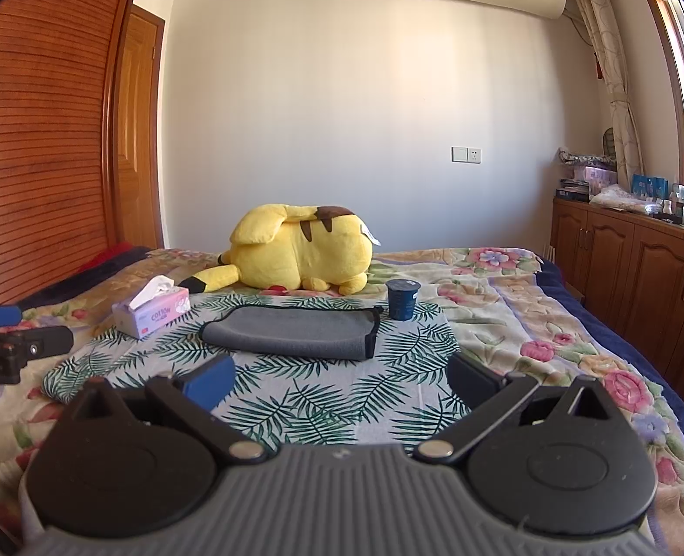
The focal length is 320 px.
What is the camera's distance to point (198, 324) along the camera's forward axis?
0.579 meters

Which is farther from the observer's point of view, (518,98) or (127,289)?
(518,98)

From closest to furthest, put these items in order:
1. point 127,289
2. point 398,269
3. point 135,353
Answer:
point 135,353
point 127,289
point 398,269

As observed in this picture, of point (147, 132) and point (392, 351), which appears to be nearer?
point (392, 351)

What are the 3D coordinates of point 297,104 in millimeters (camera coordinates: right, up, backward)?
(-246, 969, -1603)

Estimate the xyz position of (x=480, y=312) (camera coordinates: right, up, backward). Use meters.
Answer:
(0.310, -0.077, -0.672)

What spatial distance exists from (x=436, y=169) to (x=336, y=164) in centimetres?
54.8

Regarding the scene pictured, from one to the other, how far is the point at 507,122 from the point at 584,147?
21.78 inches

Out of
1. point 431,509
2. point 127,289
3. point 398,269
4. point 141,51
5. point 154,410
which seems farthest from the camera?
point 141,51

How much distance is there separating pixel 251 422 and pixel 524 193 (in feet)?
6.007

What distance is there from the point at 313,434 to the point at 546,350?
0.445 m

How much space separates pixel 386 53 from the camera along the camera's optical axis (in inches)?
57.20

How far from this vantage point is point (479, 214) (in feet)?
5.497

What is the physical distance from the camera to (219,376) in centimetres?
11.0

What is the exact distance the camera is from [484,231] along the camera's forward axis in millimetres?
1700

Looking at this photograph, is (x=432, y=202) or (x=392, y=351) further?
(x=432, y=202)

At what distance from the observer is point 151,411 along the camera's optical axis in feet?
0.251

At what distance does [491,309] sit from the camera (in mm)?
683

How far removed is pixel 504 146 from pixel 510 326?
1.381 metres

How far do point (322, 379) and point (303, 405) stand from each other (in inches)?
2.39

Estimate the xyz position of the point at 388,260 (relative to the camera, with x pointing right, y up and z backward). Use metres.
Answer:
(0.149, 0.056, -1.021)

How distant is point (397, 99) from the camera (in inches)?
60.60

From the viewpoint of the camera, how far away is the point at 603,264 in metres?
1.112
